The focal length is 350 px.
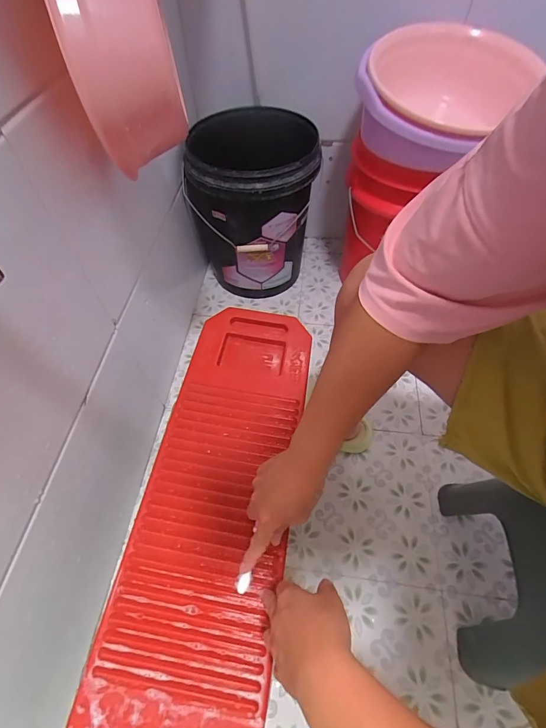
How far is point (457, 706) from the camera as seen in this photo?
0.547 m

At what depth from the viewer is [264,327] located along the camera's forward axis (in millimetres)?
660

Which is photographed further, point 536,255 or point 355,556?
point 355,556

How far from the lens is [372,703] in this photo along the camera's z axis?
8.52 inches

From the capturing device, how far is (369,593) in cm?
63.1

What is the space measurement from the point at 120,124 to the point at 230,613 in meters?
0.571

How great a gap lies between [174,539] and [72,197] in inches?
26.74

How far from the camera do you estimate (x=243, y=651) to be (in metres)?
0.378

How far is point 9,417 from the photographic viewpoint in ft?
1.265

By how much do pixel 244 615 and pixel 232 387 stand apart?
30.6cm

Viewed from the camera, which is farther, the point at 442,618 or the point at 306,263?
the point at 306,263

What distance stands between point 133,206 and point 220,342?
1.433 feet

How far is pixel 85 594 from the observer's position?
0.618m

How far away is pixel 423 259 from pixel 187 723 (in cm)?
49.4

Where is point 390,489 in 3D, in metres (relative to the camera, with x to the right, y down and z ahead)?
(0.246, 0.264, 0.740)

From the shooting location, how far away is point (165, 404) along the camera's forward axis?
860 mm

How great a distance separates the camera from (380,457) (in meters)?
0.779

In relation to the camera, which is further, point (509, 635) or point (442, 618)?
point (442, 618)

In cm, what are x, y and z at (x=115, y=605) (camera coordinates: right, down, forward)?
(-18.1, 27.7, 38.6)

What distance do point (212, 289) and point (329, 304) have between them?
0.365 metres

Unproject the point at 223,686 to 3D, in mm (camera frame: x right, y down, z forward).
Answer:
(-53, 343, 361)

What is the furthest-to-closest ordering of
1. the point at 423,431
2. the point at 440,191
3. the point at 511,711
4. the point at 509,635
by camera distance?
1. the point at 423,431
2. the point at 511,711
3. the point at 509,635
4. the point at 440,191

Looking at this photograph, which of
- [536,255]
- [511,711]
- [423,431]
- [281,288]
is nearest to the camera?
[536,255]
